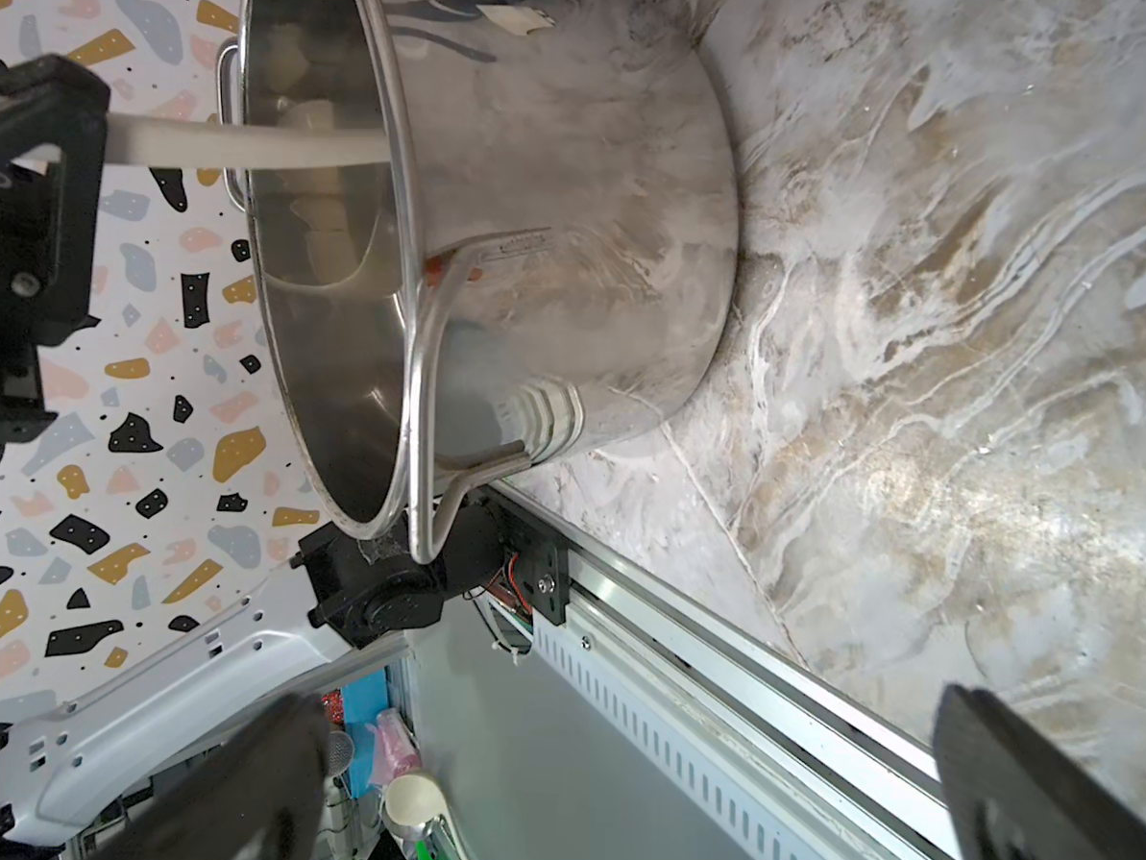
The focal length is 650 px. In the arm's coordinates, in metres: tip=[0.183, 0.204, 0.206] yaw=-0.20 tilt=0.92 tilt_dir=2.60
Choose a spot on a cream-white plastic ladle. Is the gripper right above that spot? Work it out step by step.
Cream-white plastic ladle: at (148, 140)
Where the gripper would land: (1097, 448)
Offset right in the image: about -0.196 m
Offset up in the image: about 0.091 m
Image right, in the arm's axes = (cos(yaw), sin(yaw)) = (cos(-0.20), sin(-0.20)) = (0.980, -0.199)
Image up, in the arm's axes = (-sin(yaw), cos(yaw)) = (0.199, 0.980)
Move = offset right * image right + offset up * image up = -0.196 * (0.980, -0.199) + 0.091 * (0.199, 0.980) = (-0.174, 0.128) m
Goal = tip + move = (0.183, 0.204) + (-0.174, 0.128) = (0.009, 0.332) m
Distance to move = sqrt((-0.174)^2 + 0.128^2) = 0.216 m
Lined up (within 0.02 m)? 0.216 >= 0.02, so no
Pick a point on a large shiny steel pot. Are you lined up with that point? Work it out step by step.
Large shiny steel pot: at (494, 284)
Where the gripper would land: (1097, 448)
Offset right in the image: about -0.137 m
Offset up in the image: about 0.048 m
Image right, in the arm's axes = (cos(yaw), sin(yaw)) = (cos(-0.20), sin(-0.20)) = (0.980, -0.199)
Image up, in the arm's axes = (-sin(yaw), cos(yaw)) = (0.199, 0.980)
Move = offset right * image right + offset up * image up = -0.137 * (0.980, -0.199) + 0.048 * (0.199, 0.980) = (-0.125, 0.074) m
Goal = tip + move = (0.183, 0.204) + (-0.125, 0.074) = (0.058, 0.278) m
Distance to move = sqrt((-0.125)^2 + 0.074^2) = 0.145 m
Lined up (within 0.02 m)? 0.145 >= 0.02, so no
